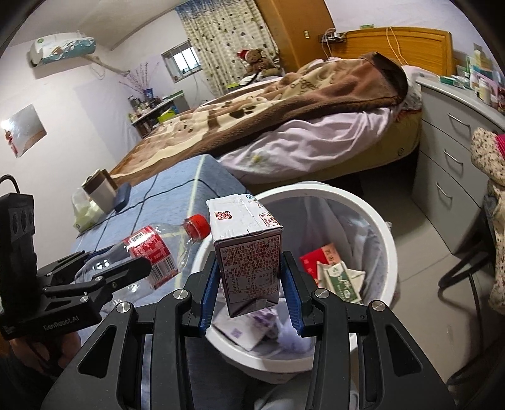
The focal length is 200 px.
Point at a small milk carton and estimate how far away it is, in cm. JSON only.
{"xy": [249, 252], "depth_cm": 9.8}
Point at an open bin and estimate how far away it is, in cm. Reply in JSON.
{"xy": [390, 252], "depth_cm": 15.3}
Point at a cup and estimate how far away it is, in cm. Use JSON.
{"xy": [100, 189], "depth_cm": 48.4}
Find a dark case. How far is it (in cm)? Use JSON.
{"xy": [122, 192], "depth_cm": 52.9}
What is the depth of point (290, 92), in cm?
84.3
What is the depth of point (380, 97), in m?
0.480
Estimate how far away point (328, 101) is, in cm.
56.1
